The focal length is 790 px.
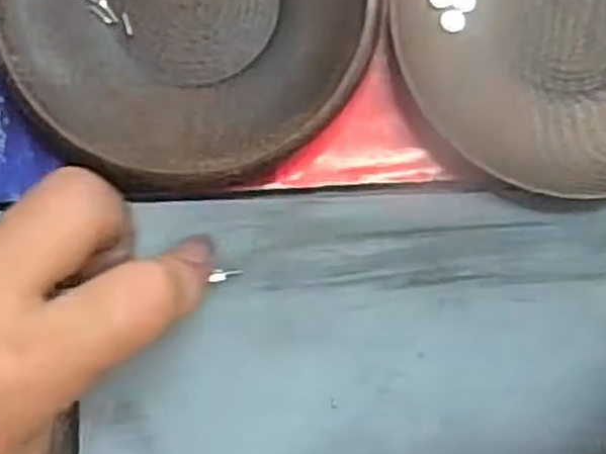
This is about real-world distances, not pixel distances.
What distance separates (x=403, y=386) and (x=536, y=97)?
10.0cm

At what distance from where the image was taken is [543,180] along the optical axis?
9.40 inches

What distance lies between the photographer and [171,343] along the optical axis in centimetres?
24.8

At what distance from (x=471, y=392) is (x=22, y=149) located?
15.8 centimetres

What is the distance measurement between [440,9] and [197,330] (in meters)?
0.124

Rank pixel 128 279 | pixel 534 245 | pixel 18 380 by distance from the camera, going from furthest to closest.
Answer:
1. pixel 534 245
2. pixel 128 279
3. pixel 18 380

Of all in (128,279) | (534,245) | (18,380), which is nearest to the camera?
(18,380)

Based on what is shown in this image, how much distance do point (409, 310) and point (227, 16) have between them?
4.28 inches

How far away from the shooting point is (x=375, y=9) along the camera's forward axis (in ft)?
0.780

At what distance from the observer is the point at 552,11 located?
0.807 feet

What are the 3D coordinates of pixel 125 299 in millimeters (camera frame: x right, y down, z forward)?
(-42, 17, 201)

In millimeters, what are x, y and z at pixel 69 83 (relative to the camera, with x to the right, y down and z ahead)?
(-70, -44, 246)

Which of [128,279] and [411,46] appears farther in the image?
[411,46]

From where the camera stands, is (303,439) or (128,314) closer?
(128,314)

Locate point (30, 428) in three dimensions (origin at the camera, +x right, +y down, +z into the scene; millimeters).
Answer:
(-60, 45, 190)

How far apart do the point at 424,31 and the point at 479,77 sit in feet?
0.074

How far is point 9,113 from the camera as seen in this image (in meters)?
0.256

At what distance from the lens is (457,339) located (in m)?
0.243

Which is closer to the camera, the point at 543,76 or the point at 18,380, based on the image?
the point at 18,380

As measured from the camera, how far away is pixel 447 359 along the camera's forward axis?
0.244 m

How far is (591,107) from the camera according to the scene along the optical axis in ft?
0.796

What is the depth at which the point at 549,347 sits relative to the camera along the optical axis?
0.239m

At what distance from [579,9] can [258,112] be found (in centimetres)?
10.9
